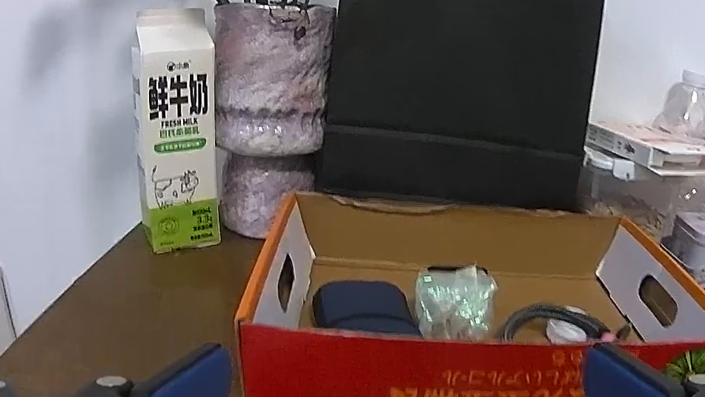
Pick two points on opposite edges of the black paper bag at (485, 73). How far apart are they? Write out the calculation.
Real span ≈ 25.1 cm
Opposite edges: (331, 54), (591, 87)
Span in pixels = √((591 − 331)² + (87 − 54)²) = 262 px
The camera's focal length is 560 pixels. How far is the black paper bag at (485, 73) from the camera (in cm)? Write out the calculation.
Depth = focal length × real span / span in pixels = 560 × 25.1 / 262 = 53.6 cm
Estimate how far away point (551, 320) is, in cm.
43.2
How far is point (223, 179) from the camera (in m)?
0.574
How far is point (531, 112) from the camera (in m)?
0.519
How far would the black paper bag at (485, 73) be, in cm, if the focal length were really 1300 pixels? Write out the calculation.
Depth = focal length × real span / span in pixels = 1300 × 25.1 / 262 = 124.5 cm
